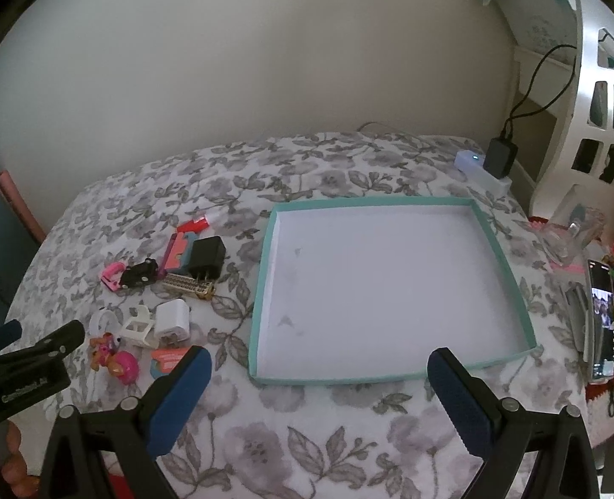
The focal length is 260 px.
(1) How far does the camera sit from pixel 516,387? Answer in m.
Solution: 0.180 m.
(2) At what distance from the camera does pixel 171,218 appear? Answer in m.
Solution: Looks like 0.442 m.
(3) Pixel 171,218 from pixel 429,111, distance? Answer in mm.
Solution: Roughly 615 mm in a straight line.
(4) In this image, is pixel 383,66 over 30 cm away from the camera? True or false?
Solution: true
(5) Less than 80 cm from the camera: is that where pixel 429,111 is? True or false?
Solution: true
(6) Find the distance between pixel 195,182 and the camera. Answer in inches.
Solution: 20.1 in or so.
